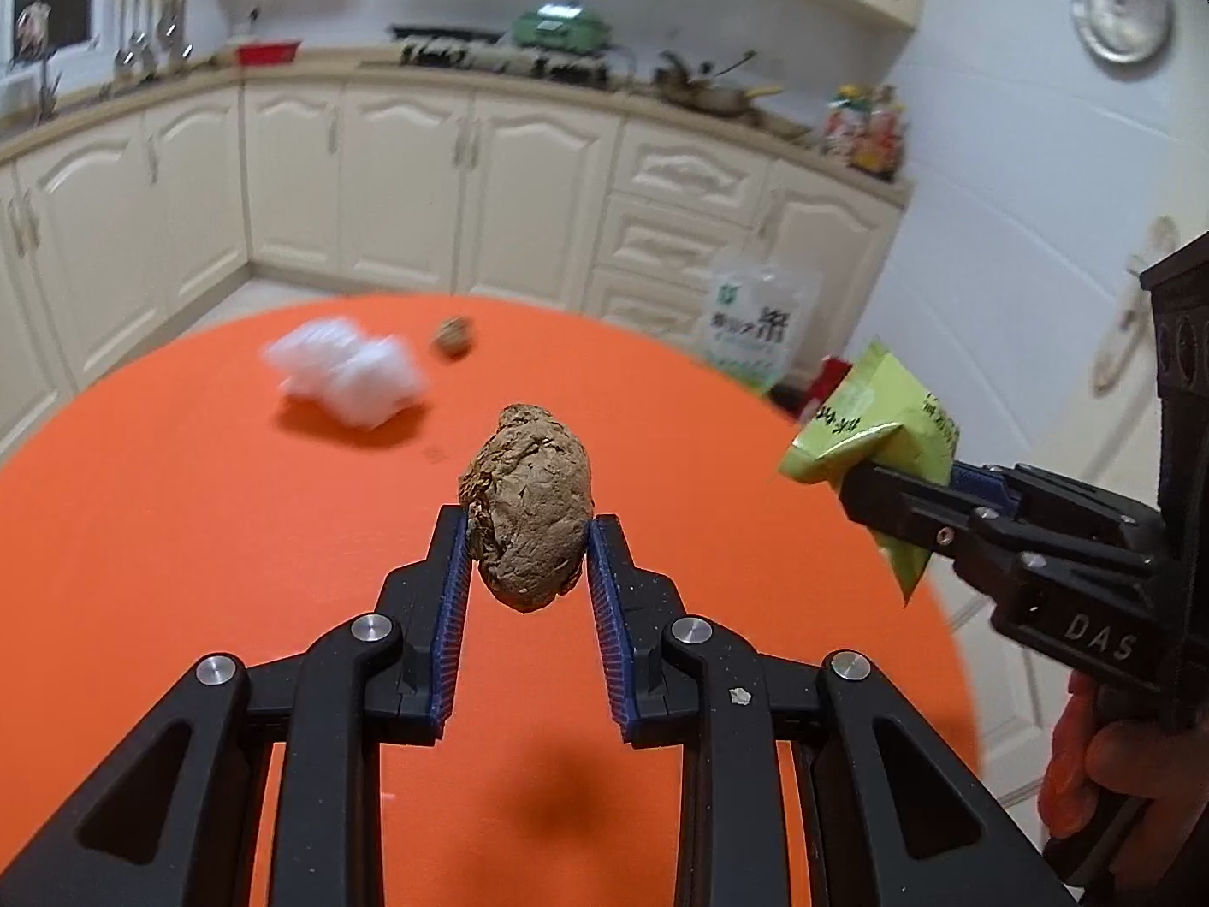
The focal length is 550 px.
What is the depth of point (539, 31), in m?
1.190
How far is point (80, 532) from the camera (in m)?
0.206
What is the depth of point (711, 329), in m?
1.406
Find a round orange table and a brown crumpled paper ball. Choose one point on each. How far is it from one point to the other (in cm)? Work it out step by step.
Round orange table: pixel (140, 566), depth ≈ 20.3 cm
Brown crumpled paper ball: pixel (530, 506), depth ≈ 11.5 cm
Offset in the image plane ≈ 19.6 cm
Depth offset = 20.3 − 11.5 = 8.8 cm
Total distance = √(offset in the image plane² + depth offset²) = √(19.6² + 8.8²) = 21.5 cm
